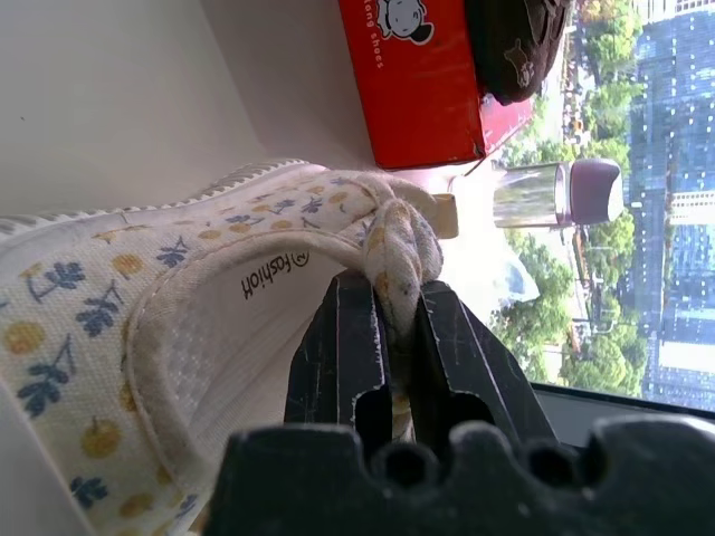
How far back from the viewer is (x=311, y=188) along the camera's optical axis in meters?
0.148

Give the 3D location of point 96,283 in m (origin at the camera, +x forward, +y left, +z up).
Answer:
(0.095, 0.056, -0.003)

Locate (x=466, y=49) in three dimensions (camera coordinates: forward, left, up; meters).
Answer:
(0.230, -0.060, 0.115)

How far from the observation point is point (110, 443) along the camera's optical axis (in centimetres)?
8.8

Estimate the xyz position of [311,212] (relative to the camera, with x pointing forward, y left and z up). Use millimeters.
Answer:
(132, 12, 16)

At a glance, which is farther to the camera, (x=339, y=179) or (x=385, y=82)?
(x=385, y=82)

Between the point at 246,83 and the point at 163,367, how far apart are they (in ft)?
0.441

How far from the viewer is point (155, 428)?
0.092 m

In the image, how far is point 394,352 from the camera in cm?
8.0

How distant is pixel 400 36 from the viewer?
0.781ft

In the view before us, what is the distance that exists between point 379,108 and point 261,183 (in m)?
0.129

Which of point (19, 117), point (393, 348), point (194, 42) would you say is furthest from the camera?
point (194, 42)

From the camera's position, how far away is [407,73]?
0.811 feet

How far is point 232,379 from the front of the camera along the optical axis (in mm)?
118

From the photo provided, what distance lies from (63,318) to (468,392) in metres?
0.078

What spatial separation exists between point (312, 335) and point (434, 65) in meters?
0.214

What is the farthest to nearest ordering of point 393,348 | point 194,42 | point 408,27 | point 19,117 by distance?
point 408,27
point 194,42
point 19,117
point 393,348

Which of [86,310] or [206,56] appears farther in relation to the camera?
[206,56]

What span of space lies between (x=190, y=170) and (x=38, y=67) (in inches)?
2.01

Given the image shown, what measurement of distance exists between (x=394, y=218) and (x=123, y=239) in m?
0.071

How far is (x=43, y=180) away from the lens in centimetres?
11.5

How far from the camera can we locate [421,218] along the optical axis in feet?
0.322

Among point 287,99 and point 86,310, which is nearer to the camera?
point 86,310
